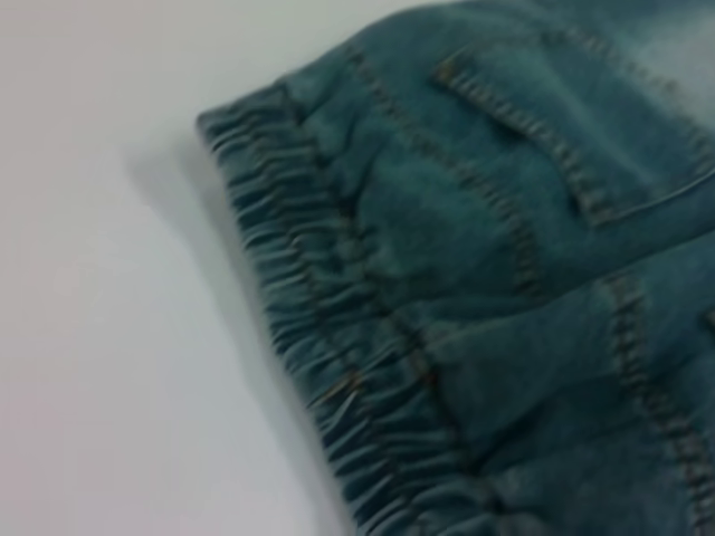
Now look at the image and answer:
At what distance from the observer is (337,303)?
0.817 feet

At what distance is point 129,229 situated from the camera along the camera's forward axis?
260 millimetres

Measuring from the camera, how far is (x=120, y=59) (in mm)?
319

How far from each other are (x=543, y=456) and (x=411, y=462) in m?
0.044

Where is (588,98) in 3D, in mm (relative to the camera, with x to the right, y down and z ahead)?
(120, -87, 346)

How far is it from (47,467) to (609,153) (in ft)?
0.864

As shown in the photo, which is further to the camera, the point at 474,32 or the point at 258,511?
the point at 474,32

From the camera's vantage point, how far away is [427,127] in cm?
30.8

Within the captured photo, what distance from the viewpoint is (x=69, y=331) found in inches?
9.11

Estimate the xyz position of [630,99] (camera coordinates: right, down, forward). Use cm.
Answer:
(14.4, -8.8, 35.4)

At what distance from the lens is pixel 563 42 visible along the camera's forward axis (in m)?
0.370

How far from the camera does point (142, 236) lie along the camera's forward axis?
25.9 centimetres

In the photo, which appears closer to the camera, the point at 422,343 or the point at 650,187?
the point at 422,343

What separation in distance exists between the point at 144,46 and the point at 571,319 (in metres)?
0.231

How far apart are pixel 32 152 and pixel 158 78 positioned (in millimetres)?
69

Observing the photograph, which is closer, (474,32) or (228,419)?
(228,419)

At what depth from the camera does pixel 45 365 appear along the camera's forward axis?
223 mm

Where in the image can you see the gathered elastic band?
[325,370]
